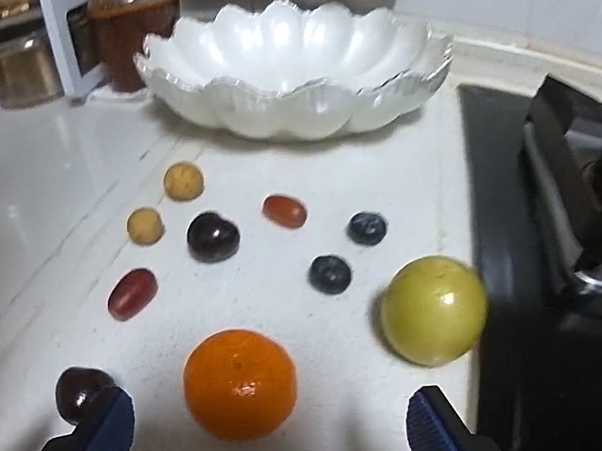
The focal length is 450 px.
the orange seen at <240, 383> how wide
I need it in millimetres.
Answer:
Approximately 44 millimetres.
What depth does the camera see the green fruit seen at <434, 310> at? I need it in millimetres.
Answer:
That's 174 millimetres.
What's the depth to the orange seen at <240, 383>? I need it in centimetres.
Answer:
Approximately 16 centimetres.
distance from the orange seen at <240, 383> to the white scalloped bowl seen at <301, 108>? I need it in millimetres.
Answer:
194 millimetres or so.
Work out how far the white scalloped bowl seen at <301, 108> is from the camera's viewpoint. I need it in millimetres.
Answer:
About 285 millimetres from the camera.
